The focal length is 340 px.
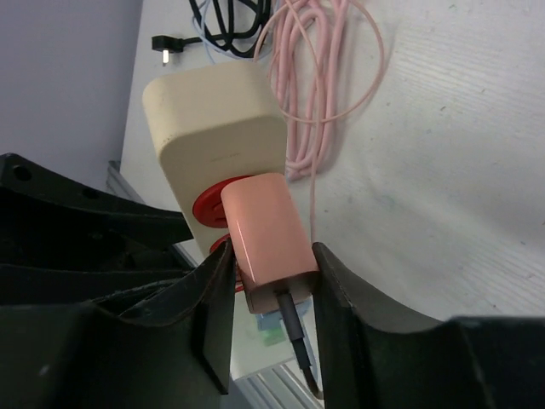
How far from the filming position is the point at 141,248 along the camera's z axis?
0.23 meters

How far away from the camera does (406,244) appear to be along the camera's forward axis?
272mm

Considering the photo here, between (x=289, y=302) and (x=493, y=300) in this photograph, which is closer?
(x=289, y=302)

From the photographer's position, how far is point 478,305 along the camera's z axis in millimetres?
238

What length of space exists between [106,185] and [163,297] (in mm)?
719

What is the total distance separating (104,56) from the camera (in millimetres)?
593

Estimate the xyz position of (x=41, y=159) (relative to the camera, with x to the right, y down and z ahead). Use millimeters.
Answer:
(-437, -92, 608)

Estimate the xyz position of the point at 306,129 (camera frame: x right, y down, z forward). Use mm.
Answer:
(25, -75, 313)

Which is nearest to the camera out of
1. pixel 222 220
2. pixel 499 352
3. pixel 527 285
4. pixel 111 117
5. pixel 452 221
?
pixel 499 352

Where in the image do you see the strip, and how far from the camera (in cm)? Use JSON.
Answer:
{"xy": [213, 119], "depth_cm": 10.1}

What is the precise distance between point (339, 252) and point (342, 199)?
50mm

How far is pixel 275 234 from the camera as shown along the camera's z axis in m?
0.12

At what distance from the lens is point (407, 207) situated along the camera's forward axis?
0.883 ft

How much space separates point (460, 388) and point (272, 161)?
9.7 cm

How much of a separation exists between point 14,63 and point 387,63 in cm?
57.1

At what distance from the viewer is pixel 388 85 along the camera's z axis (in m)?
0.27

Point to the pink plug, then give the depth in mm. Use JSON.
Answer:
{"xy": [266, 230], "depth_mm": 119}

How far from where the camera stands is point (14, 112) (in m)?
0.55

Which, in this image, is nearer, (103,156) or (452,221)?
(452,221)
